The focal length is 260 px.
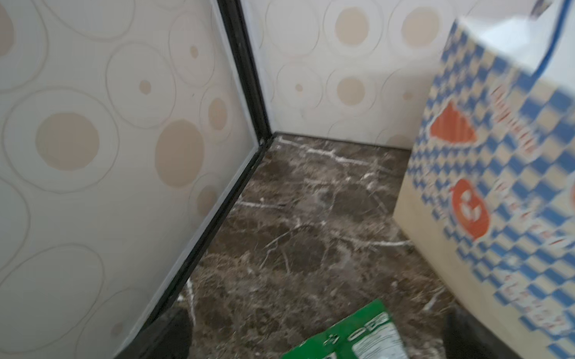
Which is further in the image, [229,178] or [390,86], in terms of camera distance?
[229,178]

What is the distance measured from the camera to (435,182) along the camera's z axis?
0.267m

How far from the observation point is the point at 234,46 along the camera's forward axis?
0.509 meters

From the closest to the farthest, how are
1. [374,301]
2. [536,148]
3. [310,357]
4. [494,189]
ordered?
[536,148] → [494,189] → [310,357] → [374,301]

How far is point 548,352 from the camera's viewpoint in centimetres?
19.1

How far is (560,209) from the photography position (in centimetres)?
14.6

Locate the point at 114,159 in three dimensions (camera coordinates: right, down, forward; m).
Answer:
(-0.213, -0.024, 0.352)

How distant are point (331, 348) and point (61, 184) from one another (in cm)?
33.5

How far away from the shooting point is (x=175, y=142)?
0.435 meters

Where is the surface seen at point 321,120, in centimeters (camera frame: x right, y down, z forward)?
(8.0, -12.7, 58.3)

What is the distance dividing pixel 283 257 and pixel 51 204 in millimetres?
273

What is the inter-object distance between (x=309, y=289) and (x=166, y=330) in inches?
11.75

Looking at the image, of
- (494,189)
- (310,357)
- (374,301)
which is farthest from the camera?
(374,301)

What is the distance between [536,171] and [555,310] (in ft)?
0.347

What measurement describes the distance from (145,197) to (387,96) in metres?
0.447

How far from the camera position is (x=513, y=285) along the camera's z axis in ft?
0.650

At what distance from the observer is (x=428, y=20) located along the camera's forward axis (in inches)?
15.09

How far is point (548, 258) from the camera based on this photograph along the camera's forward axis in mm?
164

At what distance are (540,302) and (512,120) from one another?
13.6 cm

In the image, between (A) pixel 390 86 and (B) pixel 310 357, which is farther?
(A) pixel 390 86

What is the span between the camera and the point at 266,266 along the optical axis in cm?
39.6

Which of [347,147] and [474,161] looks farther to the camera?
[347,147]

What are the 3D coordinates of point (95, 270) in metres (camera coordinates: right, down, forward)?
(-0.234, 0.105, 0.351)
